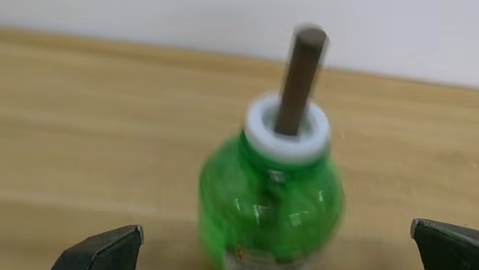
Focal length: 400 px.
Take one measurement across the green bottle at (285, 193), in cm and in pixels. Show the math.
Real size ≈ 4.0 cm
Edge pixels: (199, 193), (342, 193)
Apparent size = 342 - 199 = 143 px
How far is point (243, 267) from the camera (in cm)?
11.1
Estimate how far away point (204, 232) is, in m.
0.116
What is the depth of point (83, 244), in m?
0.084
